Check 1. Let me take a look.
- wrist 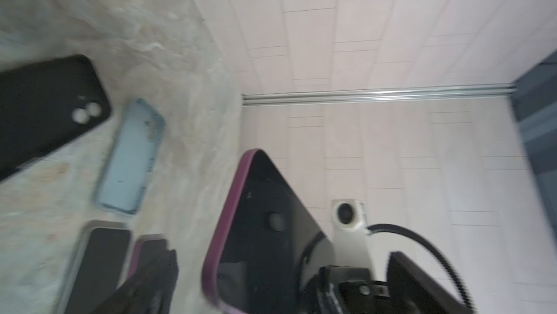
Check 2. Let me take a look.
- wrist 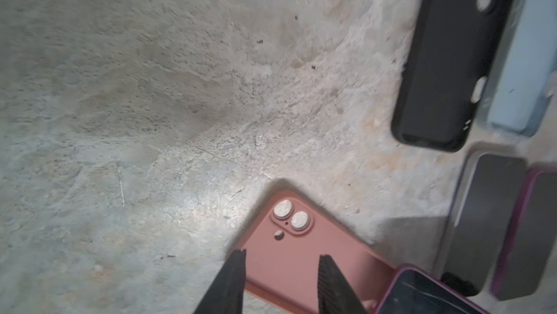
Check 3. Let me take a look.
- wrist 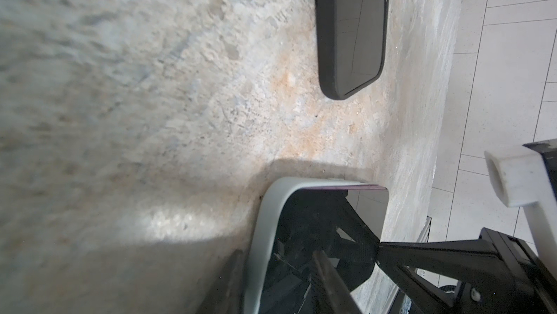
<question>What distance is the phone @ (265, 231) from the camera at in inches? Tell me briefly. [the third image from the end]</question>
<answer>Somewhere near 5.5 inches.</answer>
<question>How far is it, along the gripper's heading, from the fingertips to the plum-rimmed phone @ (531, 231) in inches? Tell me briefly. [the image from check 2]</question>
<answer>Close to 4.5 inches.</answer>
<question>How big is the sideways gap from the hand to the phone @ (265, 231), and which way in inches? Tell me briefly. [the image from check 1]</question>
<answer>0.3 inches to the left, roughly.</answer>
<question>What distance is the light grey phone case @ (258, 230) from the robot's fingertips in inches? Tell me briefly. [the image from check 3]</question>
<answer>0.6 inches from the fingertips.</answer>
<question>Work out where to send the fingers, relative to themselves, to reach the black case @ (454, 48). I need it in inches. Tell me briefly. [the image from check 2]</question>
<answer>5.5 inches to the right, 2.2 inches up and 5.0 inches forward to get there.</answer>
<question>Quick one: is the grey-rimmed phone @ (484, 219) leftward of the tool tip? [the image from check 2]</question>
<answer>No.</answer>
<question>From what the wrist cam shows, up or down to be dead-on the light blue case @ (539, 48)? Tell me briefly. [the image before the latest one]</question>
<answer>Direction: up.</answer>
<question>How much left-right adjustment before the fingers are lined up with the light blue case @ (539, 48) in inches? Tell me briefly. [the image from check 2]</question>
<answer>It comes to 9.2 inches to the right.</answer>
